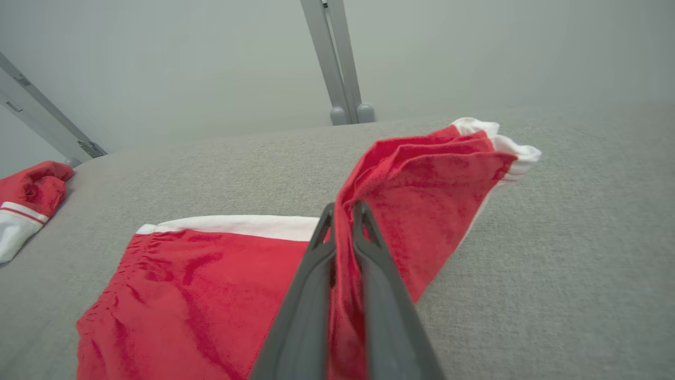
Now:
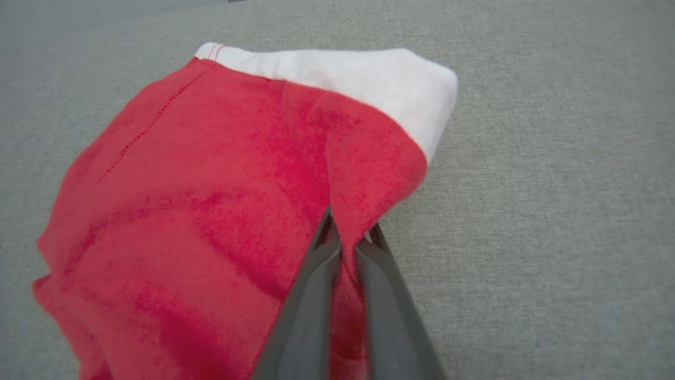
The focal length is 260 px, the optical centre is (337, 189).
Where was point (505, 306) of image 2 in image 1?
out of view
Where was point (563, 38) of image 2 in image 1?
out of view
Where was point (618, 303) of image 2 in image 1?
out of view
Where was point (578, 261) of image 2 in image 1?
out of view
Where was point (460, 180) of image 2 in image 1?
[621, 301]
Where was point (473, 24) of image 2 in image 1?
[590, 153]
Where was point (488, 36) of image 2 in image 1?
[607, 163]
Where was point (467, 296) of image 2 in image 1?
out of view
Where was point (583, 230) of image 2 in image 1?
out of view
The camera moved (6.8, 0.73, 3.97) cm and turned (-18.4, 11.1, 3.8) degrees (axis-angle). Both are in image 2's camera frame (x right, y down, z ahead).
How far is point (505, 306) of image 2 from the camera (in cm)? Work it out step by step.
In image 1: out of view, so can't triangulate
Estimated depth ≈ 11.8 cm
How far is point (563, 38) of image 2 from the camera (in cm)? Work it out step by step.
In image 1: out of view, so can't triangulate
Estimated depth ≈ 18.0 cm
